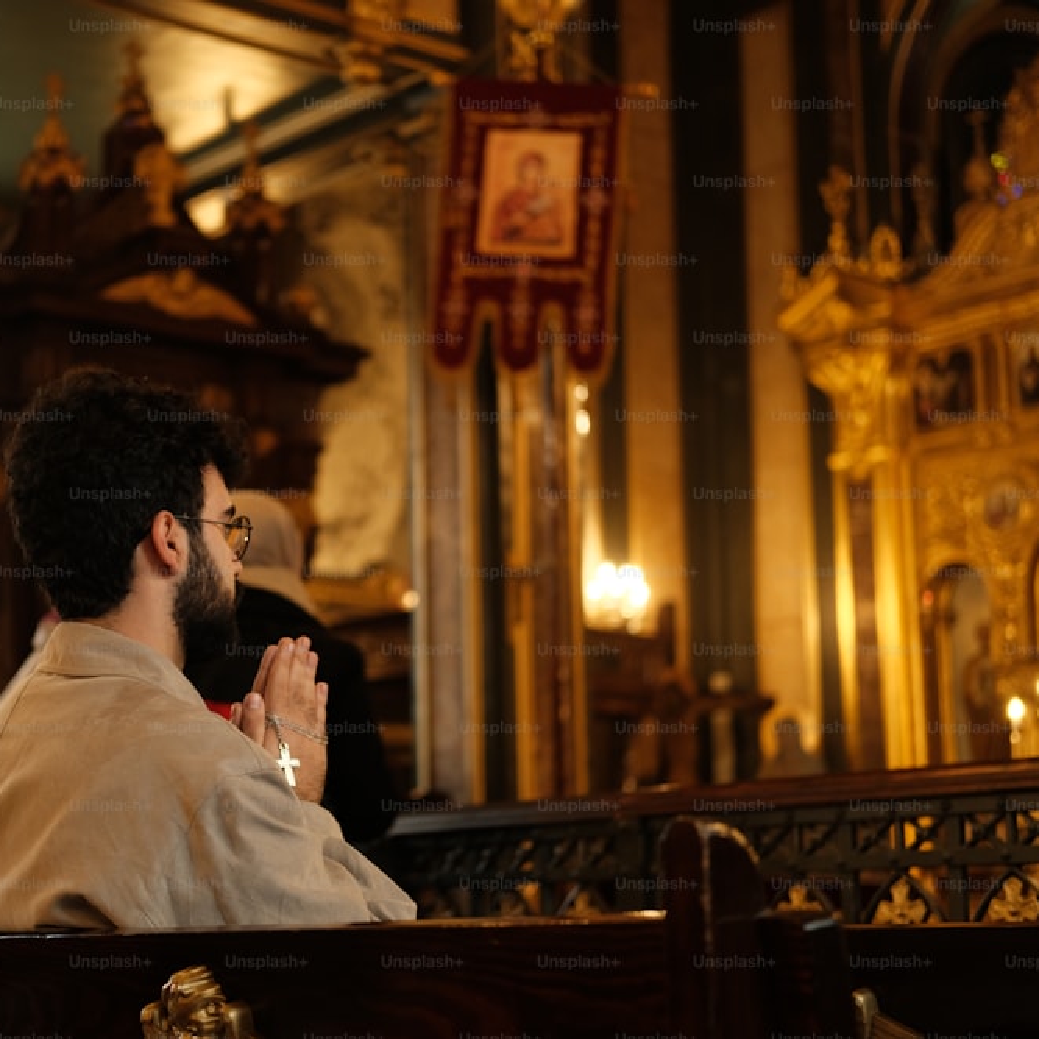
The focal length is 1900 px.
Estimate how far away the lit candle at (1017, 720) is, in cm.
1055.5
